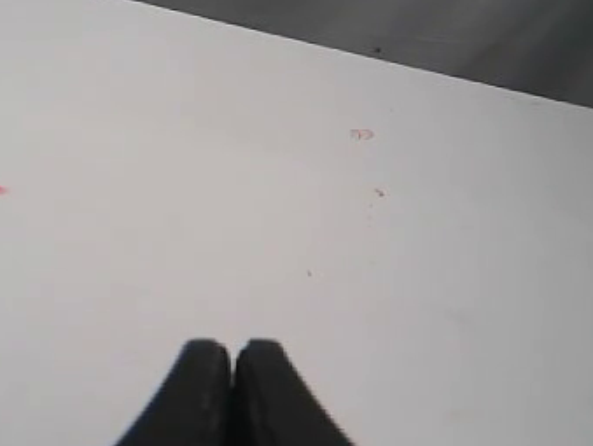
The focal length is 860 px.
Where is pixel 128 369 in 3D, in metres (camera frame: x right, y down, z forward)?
(-0.069, 0.060, 0.350)

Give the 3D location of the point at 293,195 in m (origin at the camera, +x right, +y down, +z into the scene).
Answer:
(-0.002, -0.016, 0.491)

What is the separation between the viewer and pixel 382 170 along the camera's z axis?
539mm

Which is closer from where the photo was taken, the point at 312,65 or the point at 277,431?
the point at 277,431

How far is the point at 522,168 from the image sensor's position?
0.59 m

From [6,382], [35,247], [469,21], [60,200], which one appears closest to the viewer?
[6,382]

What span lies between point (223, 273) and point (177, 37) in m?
0.28

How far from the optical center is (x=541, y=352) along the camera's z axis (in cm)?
42.9

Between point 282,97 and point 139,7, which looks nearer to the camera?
point 282,97

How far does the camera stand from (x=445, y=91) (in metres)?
0.66

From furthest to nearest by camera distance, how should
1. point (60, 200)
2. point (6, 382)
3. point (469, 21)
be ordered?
point (469, 21), point (60, 200), point (6, 382)

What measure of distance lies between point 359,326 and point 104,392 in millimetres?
130

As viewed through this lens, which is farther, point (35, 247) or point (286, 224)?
point (286, 224)

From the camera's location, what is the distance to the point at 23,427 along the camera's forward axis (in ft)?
1.03

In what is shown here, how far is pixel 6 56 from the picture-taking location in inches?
21.52

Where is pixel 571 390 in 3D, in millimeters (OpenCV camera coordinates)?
(125, 77, 412)

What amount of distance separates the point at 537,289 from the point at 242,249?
161 mm

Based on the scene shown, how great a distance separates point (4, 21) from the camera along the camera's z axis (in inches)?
23.18

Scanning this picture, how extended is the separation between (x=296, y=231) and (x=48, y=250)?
0.13 m

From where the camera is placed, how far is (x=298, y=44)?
67.5 centimetres

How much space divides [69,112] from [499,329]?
0.27m

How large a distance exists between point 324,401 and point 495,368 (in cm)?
9.3

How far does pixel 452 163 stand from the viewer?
57.0 cm
